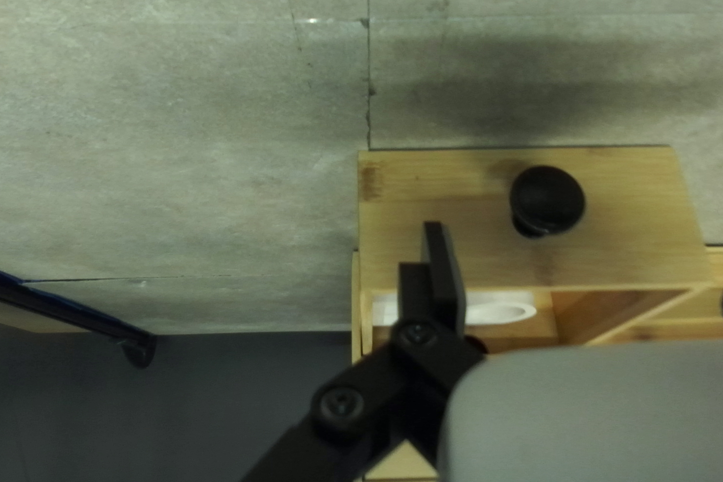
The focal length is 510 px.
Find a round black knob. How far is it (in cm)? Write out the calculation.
Location: (548, 199)
Edges: (510, 206), (584, 193)
Apparent size = √((584 - 510)² + (206 - 193)²) = 75 px
Actual size ≈ 3.0 cm
Distance = focal length · actual size / apparent size = 510 · 3.0 / 75 = 20.4 cm
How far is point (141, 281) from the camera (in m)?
0.463
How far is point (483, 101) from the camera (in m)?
0.213
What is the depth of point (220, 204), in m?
0.307
